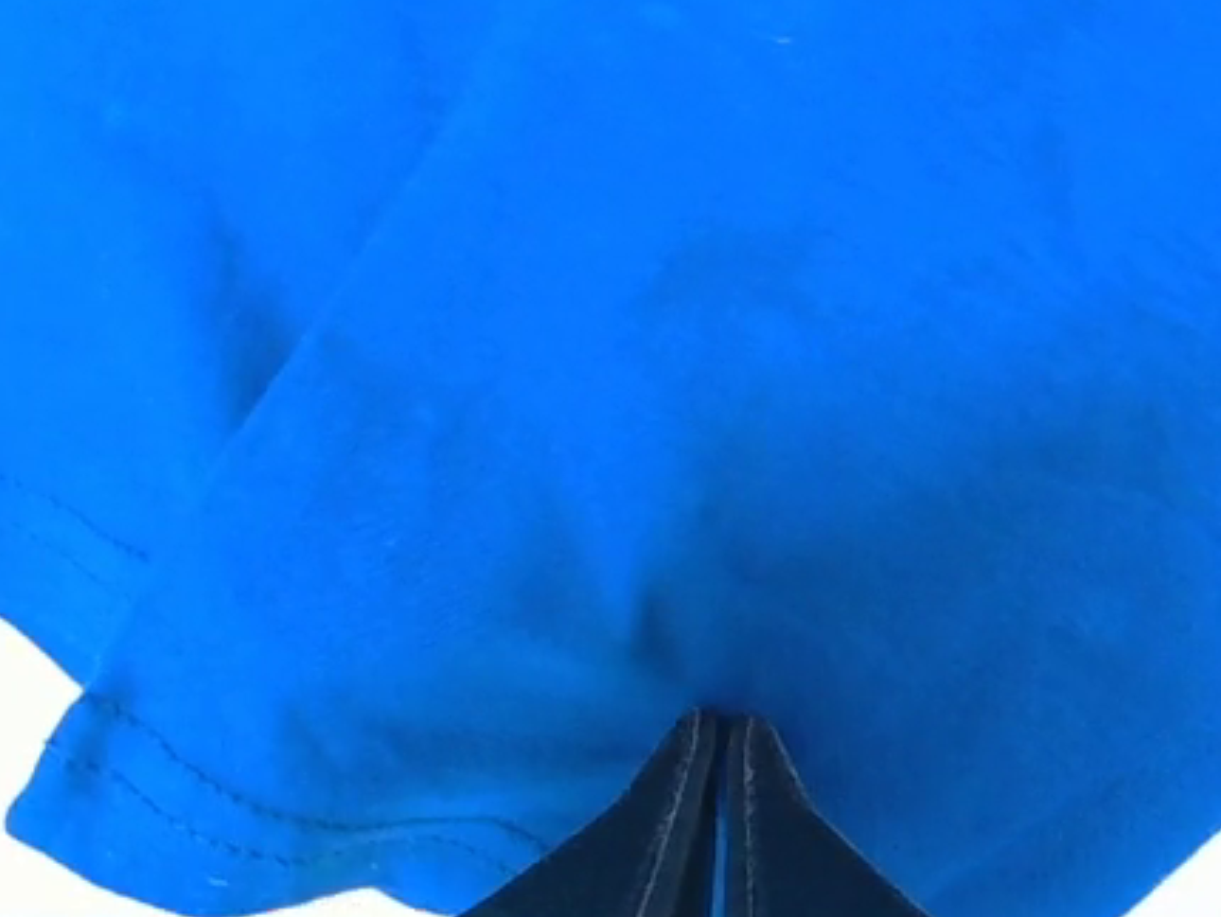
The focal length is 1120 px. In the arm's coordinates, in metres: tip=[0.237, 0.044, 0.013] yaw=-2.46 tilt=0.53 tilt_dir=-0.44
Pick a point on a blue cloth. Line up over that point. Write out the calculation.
Blue cloth: at (1003, 350)
Spot straight below the gripper: (726, 744)
Error right in the picture ~ 0.033 m
Error up in the picture ~ 0.053 m
Picture right, in the arm's axes = (cos(yaw), sin(yaw)) = (cos(-2.46), sin(-2.46)) = (-0.777, -0.630)
Picture up, in the arm's axes = (-sin(yaw), cos(yaw)) = (0.630, -0.777)
Move = error right * picture right + error up * picture up = 0.033 * (-0.777, -0.630) + 0.053 * (0.630, -0.777) = (0.008, -0.062) m
Goal = tip + move = (0.237, 0.044) + (0.008, -0.062) = (0.245, -0.018) m
Distance to move = sqrt(0.008**2 + (-0.062)**2) = 0.063 m
Lined up before the move (within 0.02 m)? 0.063 >= 0.02, so no
